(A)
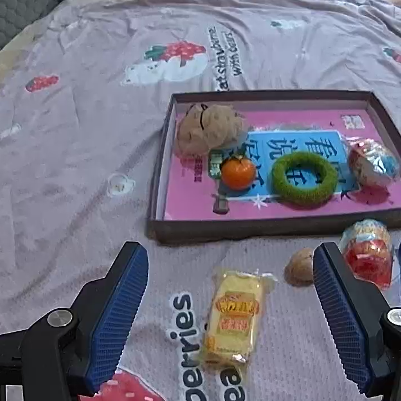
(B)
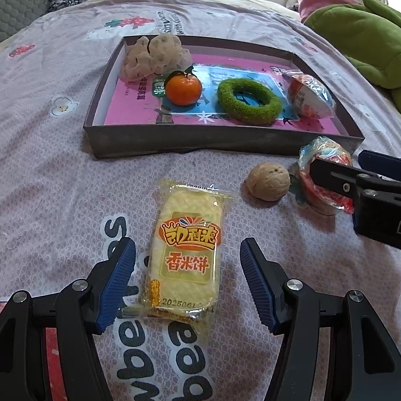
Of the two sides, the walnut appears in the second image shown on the right.
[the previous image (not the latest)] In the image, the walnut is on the right.
